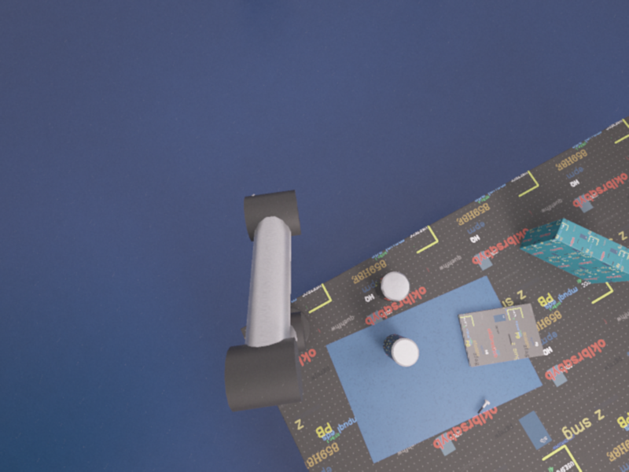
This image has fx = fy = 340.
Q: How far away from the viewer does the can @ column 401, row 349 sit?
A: 83.7 cm.
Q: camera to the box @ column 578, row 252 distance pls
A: 85.7 cm.
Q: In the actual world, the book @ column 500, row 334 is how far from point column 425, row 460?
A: 38.7 cm.
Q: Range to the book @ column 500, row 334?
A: 94.7 cm.
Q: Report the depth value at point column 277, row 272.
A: 56.7 cm.
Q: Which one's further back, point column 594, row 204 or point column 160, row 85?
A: Point column 160, row 85.
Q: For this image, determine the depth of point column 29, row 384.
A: 152.0 cm.
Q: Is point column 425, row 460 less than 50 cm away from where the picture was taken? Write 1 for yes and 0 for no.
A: 0
